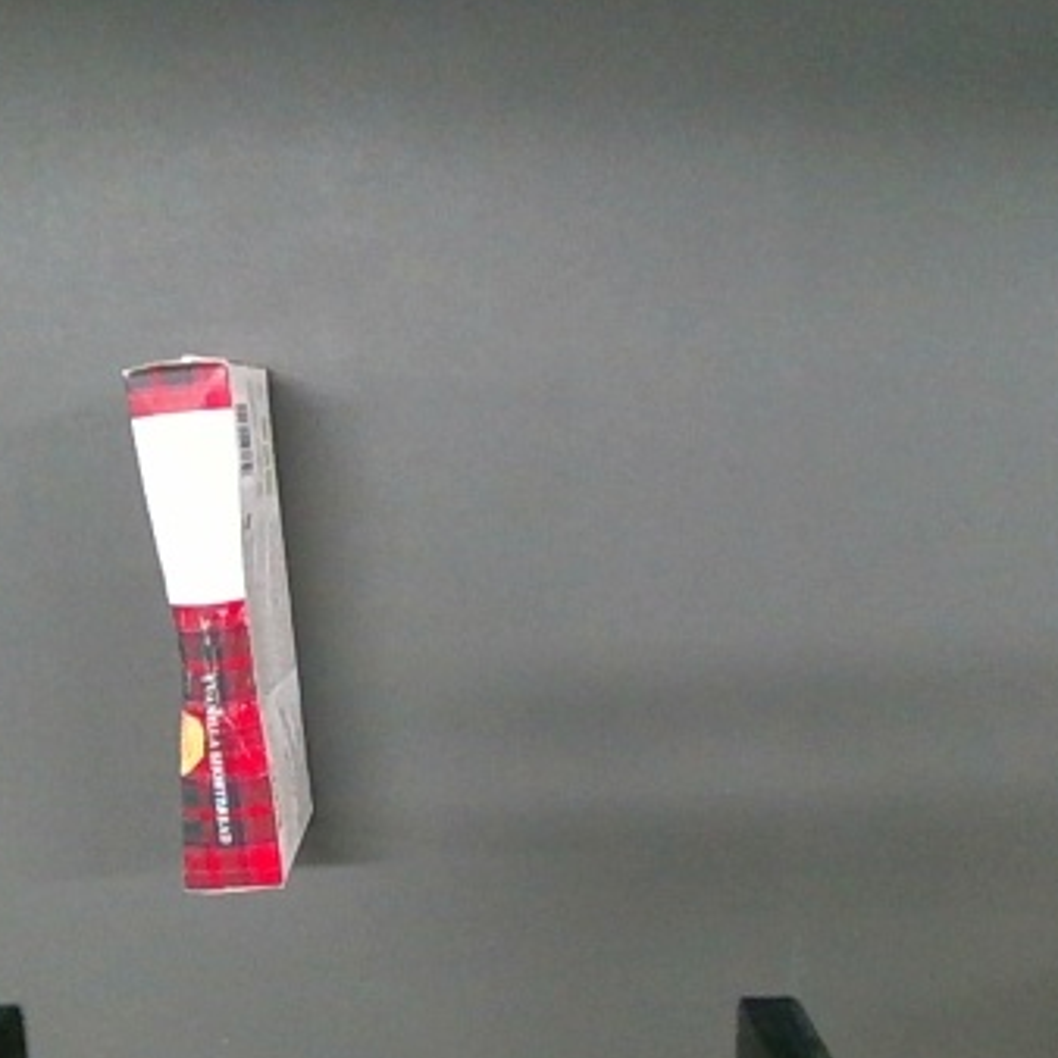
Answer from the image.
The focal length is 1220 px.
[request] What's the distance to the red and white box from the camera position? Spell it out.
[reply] forty-three centimetres
